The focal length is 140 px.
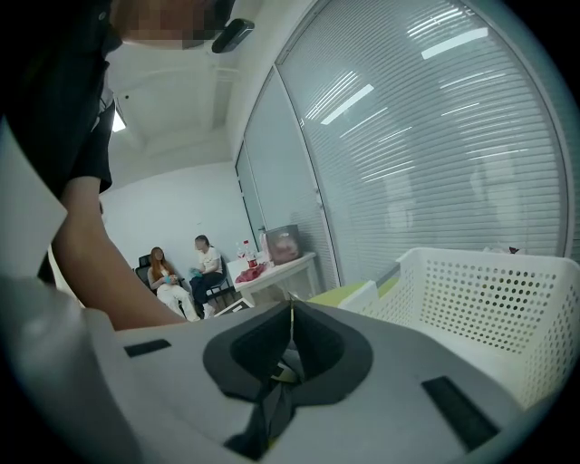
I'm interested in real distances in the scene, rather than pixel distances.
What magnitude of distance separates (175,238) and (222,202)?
3.606ft

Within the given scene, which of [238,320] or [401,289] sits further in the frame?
[401,289]

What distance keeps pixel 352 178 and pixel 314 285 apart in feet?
2.64

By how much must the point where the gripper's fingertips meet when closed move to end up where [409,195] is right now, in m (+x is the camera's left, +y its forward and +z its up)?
(-0.464, 0.320, 0.197)

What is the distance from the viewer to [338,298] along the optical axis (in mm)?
493

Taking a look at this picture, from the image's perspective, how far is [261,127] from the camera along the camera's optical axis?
1.17m

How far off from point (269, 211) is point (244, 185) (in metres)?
1.06

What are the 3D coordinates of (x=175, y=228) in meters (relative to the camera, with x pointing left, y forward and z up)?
(2.086, 2.038, 0.063)

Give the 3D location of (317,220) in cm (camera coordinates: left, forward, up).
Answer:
(-17.6, 90.5, 7.8)

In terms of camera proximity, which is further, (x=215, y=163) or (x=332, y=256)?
(x=215, y=163)

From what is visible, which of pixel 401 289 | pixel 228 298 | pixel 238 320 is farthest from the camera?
pixel 228 298

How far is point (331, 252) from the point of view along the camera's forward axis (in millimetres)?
858

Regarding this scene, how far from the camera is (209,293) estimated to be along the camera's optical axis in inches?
78.91

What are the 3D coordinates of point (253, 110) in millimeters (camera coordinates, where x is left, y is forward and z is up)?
(426, 1207, 1371)

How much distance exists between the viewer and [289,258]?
0.98 metres

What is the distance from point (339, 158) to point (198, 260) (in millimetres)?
2647

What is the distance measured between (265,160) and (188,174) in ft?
6.25

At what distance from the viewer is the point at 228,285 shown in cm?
217.3

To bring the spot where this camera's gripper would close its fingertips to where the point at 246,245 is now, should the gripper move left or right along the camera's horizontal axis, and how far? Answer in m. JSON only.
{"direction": "left", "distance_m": 0.315}

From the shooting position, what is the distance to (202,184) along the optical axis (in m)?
2.24

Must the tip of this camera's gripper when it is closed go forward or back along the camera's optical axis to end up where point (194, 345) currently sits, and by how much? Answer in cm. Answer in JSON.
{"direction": "back", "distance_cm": 6.3}

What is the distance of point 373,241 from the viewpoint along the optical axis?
62.0 cm

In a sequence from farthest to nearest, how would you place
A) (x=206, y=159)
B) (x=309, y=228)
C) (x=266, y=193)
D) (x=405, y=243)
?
(x=206, y=159) > (x=266, y=193) > (x=309, y=228) > (x=405, y=243)

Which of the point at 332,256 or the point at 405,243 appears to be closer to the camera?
the point at 405,243

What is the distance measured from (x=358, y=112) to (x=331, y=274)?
96.1 centimetres

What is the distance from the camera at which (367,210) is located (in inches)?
23.80

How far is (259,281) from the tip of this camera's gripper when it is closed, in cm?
74.6
